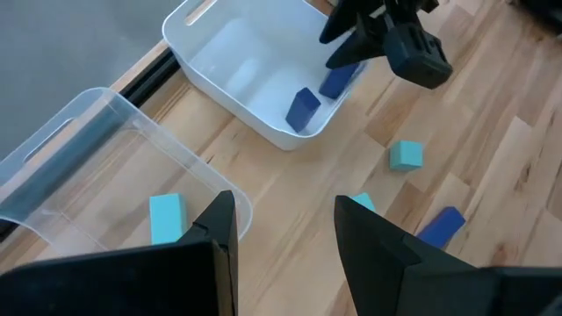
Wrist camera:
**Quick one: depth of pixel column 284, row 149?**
35.3 centimeters

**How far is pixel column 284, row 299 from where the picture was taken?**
31.5 centimeters

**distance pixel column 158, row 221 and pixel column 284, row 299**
16.1 centimeters

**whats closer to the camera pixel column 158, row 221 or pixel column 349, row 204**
pixel column 349, row 204

